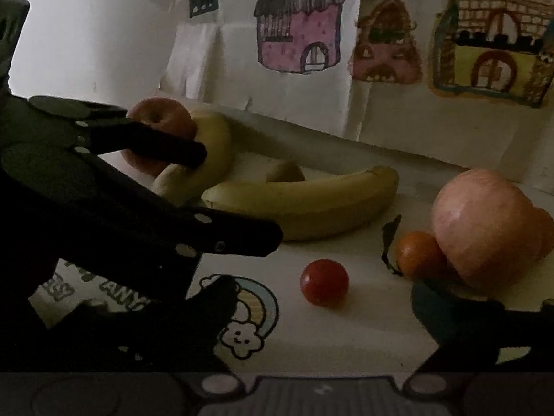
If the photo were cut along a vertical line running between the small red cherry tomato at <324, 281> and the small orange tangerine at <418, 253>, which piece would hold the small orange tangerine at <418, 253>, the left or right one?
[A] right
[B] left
A
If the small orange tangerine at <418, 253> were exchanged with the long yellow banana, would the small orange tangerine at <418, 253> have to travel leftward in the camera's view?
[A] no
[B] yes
B
